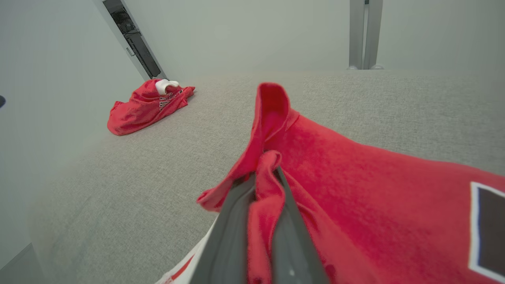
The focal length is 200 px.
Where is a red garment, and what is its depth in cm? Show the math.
Pixel: (160, 97)
Edge pixels: (140, 86), (158, 120)
Size in pixels = sqrt((158 - 140)^2 + (120 - 86)^2) = 38 px
Physical size ≈ 6.7 cm
Depth = focal length * physical size / size in pixels = 200 * 6.7 / 38 = 35.3 cm
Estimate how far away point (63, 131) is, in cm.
68.9
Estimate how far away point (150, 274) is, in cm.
17.1
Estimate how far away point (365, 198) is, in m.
0.139
